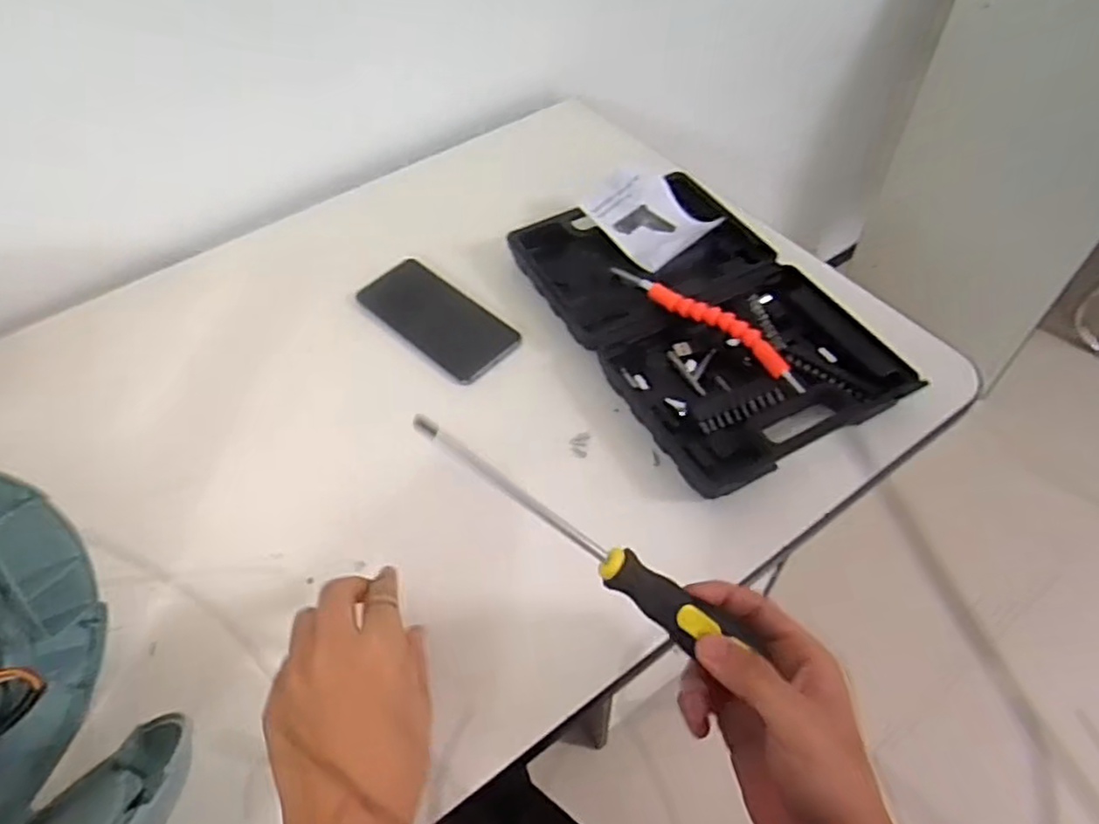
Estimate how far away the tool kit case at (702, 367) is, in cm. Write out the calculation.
Edge pixels: (633, 177), (832, 431)
True span ≈ 29.4 cm
Apparent span = √((832 - 633)² + (431 - 177)²) = 323 px
Focal length ≈ 700 px
Depth = focal length × true span / apparent span = 700 × 29.4 / 323 = 63.7 cm
